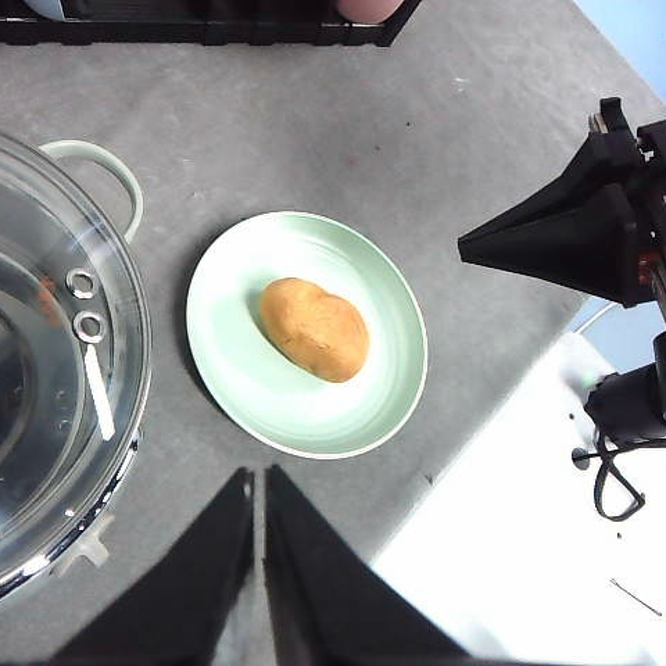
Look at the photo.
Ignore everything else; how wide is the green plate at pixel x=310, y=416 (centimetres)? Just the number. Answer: 20.7
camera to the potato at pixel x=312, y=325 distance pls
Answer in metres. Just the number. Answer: 0.474
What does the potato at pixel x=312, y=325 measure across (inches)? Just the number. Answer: 2.4
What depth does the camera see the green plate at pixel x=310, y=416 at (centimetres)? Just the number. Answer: 48.9
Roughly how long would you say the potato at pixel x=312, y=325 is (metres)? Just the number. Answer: 0.093
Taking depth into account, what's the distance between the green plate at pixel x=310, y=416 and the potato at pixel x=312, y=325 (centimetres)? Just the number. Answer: 7.3
